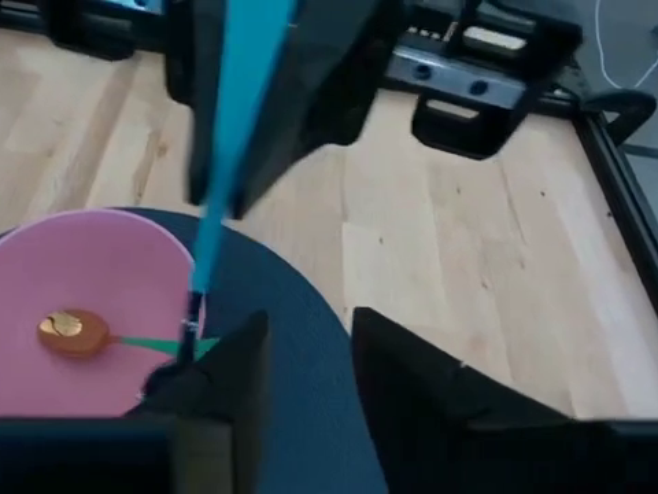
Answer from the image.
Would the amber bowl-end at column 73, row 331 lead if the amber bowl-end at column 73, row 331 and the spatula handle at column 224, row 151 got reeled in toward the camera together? no
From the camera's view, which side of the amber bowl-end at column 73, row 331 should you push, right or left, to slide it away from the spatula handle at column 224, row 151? right
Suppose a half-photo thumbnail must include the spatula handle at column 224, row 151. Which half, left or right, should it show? left
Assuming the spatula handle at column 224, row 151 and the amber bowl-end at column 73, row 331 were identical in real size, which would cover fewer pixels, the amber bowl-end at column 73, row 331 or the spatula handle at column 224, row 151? the amber bowl-end
